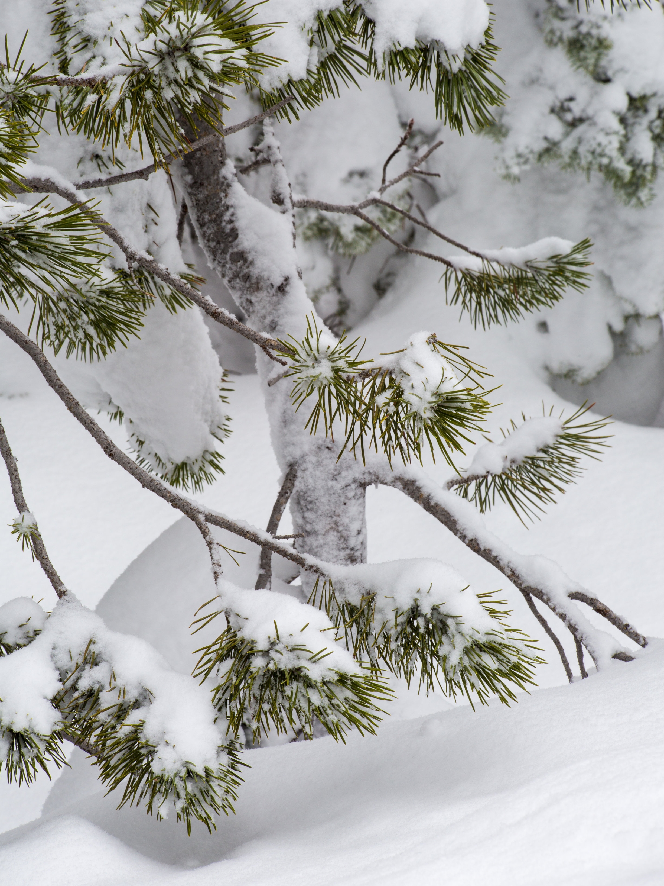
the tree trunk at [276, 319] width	3in
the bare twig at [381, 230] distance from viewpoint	38in
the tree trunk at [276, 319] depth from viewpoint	35in
